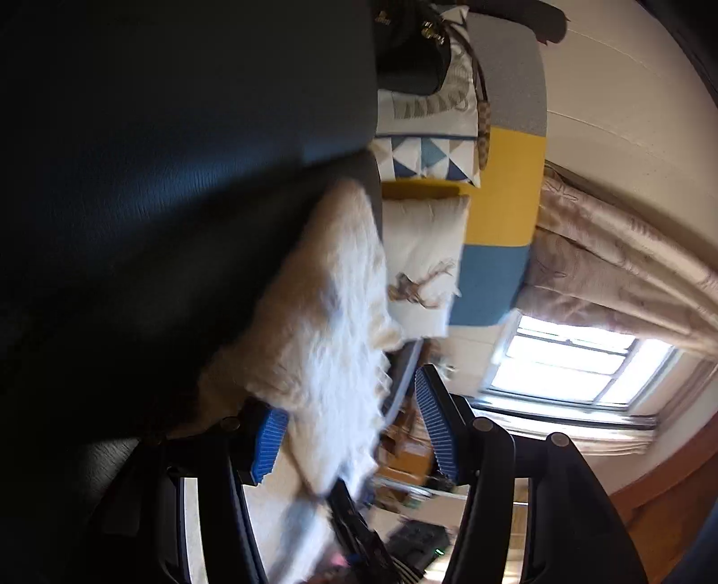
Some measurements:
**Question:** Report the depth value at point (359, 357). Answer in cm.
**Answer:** 22.0 cm

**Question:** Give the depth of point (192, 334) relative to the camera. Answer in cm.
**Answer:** 10.2 cm

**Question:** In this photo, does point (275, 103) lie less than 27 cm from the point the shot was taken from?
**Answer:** Yes

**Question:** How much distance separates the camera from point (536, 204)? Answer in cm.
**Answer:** 74.8 cm

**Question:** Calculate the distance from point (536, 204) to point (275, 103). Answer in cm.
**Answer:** 94.2 cm

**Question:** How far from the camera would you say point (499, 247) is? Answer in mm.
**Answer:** 824 mm

